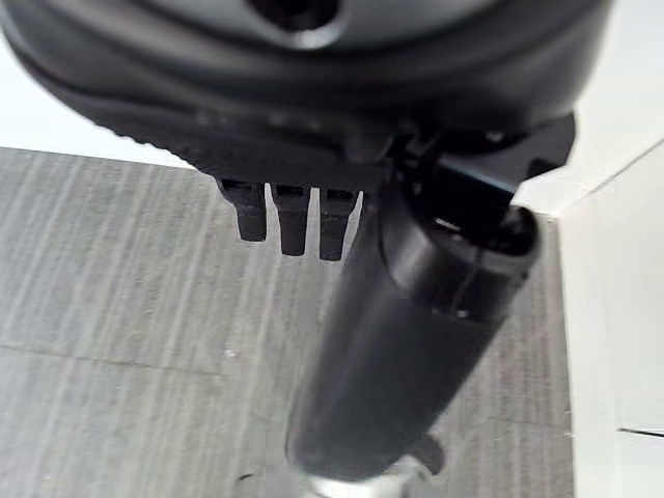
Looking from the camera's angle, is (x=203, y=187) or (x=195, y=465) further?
(x=203, y=187)

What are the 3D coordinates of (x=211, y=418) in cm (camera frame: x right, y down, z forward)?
(-24.8, 29.1, 57.7)

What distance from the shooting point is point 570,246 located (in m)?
0.631

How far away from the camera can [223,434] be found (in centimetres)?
57.0

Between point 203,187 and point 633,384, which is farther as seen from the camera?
point 203,187

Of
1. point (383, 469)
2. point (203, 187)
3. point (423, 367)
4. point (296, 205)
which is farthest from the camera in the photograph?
point (203, 187)

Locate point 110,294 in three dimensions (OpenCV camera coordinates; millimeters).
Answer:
(-477, 68, 635)

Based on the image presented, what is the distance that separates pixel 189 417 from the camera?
0.577 m

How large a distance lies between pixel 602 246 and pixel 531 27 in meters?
0.668

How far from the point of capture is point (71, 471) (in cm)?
54.4

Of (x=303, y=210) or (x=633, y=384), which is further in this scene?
(x=633, y=384)

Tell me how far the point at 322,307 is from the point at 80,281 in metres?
0.498

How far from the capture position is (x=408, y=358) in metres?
0.061

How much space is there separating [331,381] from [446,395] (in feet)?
0.083

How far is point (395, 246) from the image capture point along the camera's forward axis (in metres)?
0.054

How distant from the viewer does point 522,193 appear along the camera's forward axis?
2.231ft

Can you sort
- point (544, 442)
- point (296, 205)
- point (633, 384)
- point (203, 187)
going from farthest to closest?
1. point (203, 187)
2. point (544, 442)
3. point (633, 384)
4. point (296, 205)

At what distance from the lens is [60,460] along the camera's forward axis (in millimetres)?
549

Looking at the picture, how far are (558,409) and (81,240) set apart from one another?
1.016 m

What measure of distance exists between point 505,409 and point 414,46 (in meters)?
0.686

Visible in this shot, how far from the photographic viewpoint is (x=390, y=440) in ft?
0.251

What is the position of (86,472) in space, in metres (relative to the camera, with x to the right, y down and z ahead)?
(-0.457, 0.374, 0.544)
